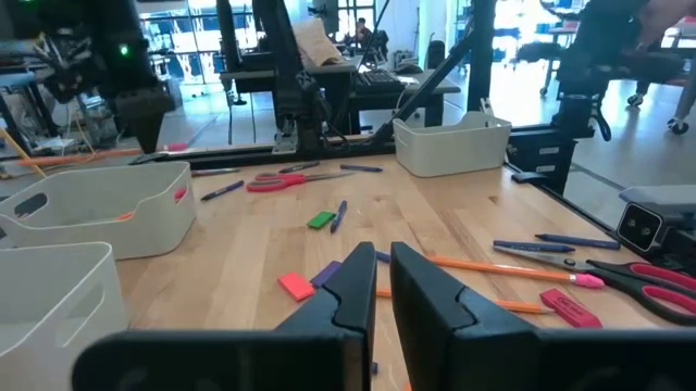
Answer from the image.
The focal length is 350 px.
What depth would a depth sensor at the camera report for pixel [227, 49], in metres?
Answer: 1.18
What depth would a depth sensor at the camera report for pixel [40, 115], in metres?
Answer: 3.61
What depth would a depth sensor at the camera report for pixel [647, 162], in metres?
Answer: 2.64
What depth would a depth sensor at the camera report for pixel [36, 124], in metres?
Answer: 3.63
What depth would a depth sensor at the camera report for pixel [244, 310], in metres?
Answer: 0.35
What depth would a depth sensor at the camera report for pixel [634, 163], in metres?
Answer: 2.64
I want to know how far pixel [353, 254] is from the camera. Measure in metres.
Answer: 0.10
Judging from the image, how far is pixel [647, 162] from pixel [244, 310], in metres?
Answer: 3.32
